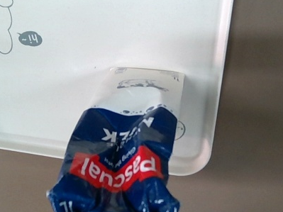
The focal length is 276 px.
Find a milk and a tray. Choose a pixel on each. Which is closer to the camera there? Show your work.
Milk: at (120, 147), depth ≈ 14.0 cm
Tray: at (85, 18), depth ≈ 27.4 cm
Depths: 14.0 < 27.4
Closer: milk
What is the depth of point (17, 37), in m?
0.299
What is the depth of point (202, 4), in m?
0.244
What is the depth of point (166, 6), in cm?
25.2
